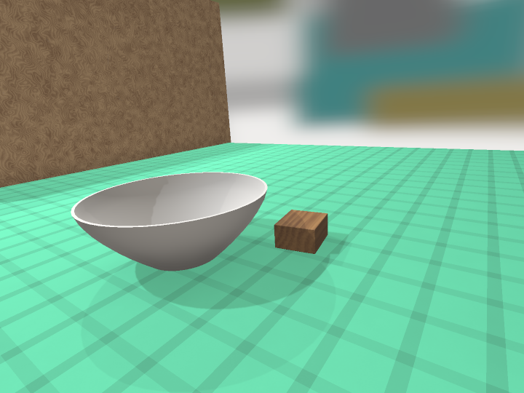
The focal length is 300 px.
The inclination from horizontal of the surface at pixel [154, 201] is 53 degrees.
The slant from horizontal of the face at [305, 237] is 90 degrees.
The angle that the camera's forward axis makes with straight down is 73 degrees.
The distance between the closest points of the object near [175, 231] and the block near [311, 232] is 2.1 cm.
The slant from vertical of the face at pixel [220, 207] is 42 degrees.
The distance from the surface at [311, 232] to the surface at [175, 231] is 12.1 cm.
